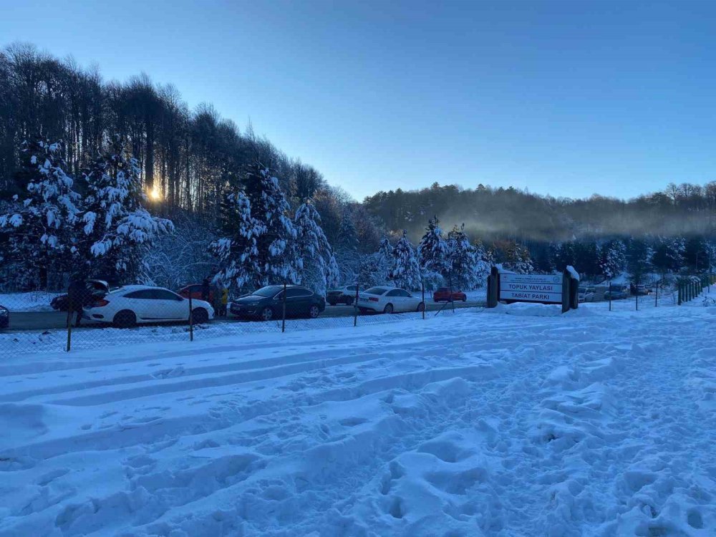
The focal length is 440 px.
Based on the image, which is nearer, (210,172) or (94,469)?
(94,469)

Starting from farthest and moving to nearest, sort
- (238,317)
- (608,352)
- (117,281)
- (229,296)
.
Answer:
(229,296)
(117,281)
(238,317)
(608,352)

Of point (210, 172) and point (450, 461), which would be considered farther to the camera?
point (210, 172)

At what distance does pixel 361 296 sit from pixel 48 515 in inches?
785

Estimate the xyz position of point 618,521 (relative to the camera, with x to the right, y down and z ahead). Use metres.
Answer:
(1.88, 1.83, 3.21)

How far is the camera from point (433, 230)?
53.7m

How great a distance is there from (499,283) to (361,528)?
18.4 metres

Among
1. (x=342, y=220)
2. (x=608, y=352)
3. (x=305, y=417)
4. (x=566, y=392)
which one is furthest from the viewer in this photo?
(x=342, y=220)

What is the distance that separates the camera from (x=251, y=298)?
1722 cm

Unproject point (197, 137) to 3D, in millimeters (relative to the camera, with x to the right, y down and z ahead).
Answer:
(-19011, -15539, 52500)

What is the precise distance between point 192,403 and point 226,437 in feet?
3.87

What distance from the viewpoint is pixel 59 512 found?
3125 millimetres

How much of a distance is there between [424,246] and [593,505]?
2020 inches

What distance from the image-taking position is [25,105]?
128ft

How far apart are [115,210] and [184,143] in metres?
31.1

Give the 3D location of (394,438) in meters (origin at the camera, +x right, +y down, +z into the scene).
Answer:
(0.39, 1.81, 4.73)

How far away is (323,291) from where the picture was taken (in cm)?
3488

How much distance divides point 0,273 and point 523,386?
31.9 meters

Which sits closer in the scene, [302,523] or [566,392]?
[302,523]

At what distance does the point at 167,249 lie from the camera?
117 ft

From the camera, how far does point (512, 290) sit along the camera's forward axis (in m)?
20.0

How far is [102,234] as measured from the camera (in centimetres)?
2467

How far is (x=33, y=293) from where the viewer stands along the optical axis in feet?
74.3
